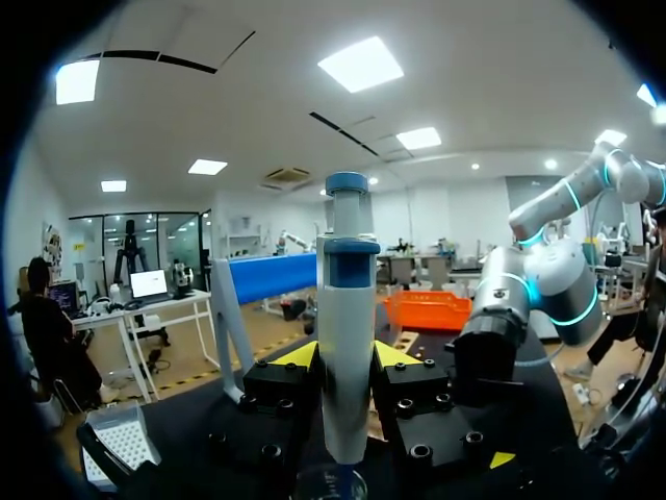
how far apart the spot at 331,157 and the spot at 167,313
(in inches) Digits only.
163
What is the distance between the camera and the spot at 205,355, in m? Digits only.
1.79
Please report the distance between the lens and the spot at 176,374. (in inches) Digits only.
56
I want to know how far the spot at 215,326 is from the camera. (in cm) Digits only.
31
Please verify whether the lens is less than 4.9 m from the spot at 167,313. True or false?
True.
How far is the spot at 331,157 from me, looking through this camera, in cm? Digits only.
359
